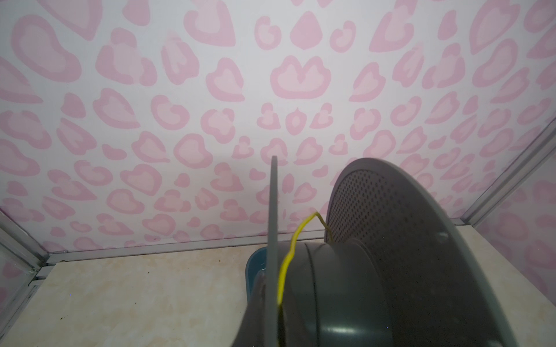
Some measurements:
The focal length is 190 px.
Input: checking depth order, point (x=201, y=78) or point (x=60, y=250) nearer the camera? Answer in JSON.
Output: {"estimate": "point (x=201, y=78)"}
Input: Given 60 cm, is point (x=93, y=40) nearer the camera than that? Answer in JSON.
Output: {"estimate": true}
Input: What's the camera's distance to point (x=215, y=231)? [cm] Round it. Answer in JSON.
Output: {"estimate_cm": 51}
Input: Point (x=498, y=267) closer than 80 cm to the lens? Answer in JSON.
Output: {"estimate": true}
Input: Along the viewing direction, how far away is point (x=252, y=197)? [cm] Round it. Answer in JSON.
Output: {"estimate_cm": 46}
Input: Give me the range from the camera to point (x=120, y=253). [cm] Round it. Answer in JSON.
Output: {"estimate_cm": 48}
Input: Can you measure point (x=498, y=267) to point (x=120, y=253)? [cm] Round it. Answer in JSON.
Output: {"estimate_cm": 94}
